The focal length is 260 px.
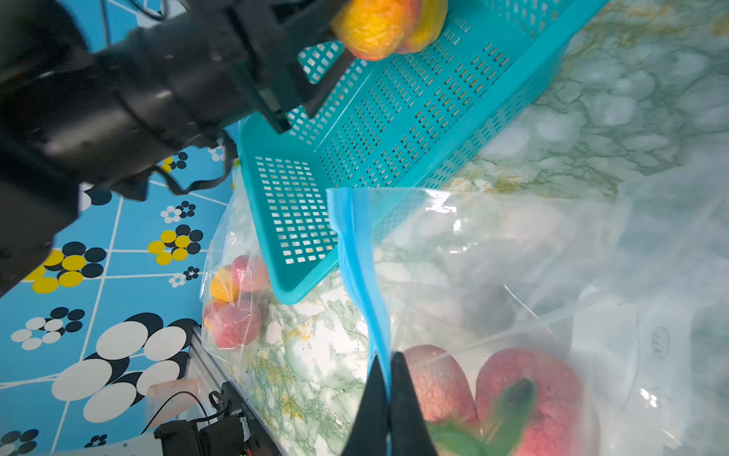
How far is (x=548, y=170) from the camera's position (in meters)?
0.22

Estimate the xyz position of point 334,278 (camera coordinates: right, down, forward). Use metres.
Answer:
(-0.062, 0.072, 0.359)

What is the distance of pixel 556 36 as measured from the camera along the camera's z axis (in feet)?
0.46

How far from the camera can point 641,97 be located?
19.3 centimetres

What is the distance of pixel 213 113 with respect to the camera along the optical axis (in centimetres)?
15.1

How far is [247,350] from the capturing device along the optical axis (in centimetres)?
46.8

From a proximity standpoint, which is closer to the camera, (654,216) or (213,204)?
(654,216)

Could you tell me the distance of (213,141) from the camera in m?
0.17

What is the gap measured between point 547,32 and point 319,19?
0.13 m

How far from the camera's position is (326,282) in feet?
1.20

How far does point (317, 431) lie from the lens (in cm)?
34.3

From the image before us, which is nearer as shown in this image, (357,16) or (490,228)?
(357,16)

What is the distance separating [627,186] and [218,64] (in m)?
0.28

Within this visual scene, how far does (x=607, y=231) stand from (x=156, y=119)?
12.25 inches

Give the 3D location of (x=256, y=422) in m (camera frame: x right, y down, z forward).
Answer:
(-0.200, 0.302, 0.414)

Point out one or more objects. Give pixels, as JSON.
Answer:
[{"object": "clear zip-top bag", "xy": [513, 257]}]

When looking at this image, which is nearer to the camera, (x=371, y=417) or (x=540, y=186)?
(x=371, y=417)
